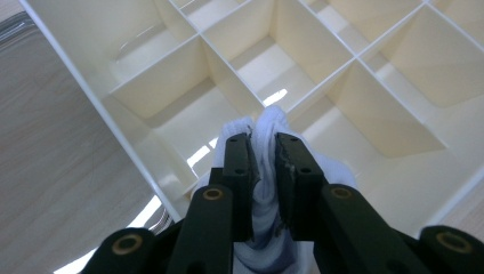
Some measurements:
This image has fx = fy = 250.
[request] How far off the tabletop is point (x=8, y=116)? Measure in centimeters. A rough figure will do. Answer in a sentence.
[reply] Its height is 0 centimeters.
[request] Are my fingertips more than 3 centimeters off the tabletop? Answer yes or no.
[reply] Yes.
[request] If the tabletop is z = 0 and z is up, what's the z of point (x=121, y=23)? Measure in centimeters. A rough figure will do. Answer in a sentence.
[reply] It's 2 centimeters up.
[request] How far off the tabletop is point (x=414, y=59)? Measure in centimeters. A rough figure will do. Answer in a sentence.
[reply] Its height is 2 centimeters.
